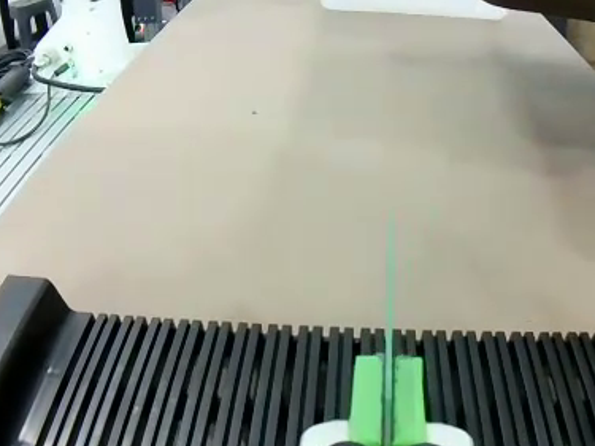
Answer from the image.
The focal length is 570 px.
1. Give me the range from the camera to the surface at <545, 434>. Use cm. Answer in JSON.
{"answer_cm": 22.9}
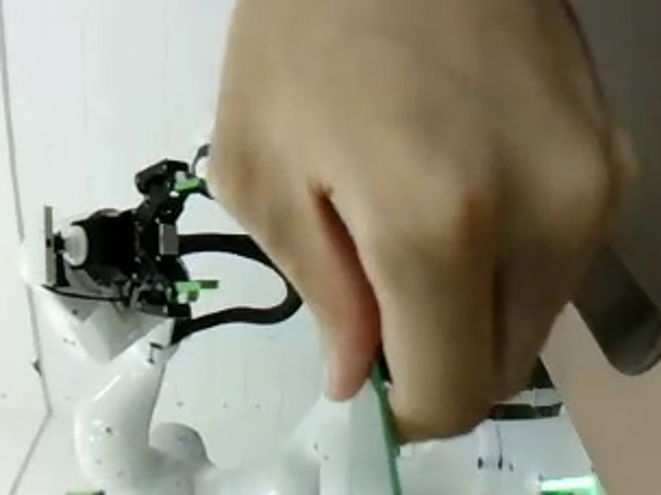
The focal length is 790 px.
2. Give me the range from the camera to the surface at <457, 457>. Use cm. Answer in JSON.
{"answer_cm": 101.6}
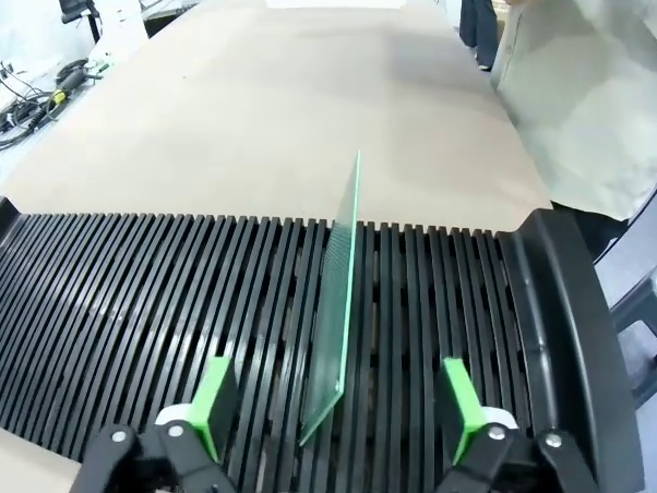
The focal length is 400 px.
3. Give me the range from the camera to the surface at <485, 487>. Use cm. Answer in JSON.
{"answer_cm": 7.2}
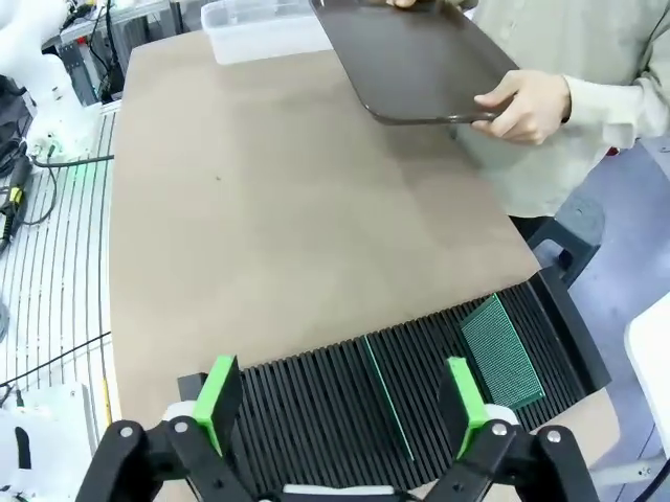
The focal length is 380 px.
4. Give me the range from the camera to the surface at <89, 456>. Use cm. Answer in JSON.
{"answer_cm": 42.8}
